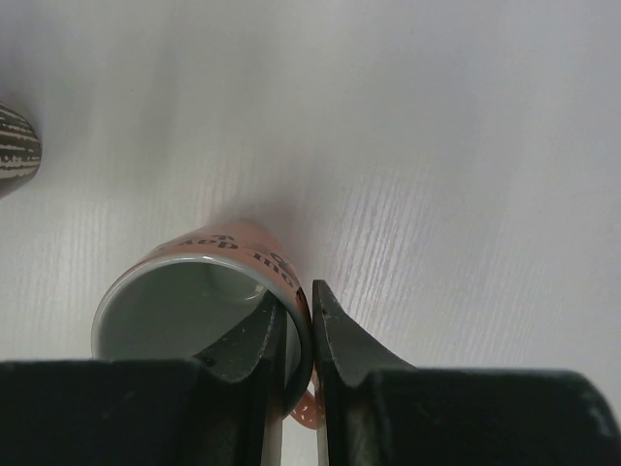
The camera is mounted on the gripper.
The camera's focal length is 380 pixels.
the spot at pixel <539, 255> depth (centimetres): 20.7
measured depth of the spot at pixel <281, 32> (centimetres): 18.1
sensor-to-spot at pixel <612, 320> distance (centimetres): 21.6
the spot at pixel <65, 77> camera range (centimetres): 18.3
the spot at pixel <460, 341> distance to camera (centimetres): 21.6
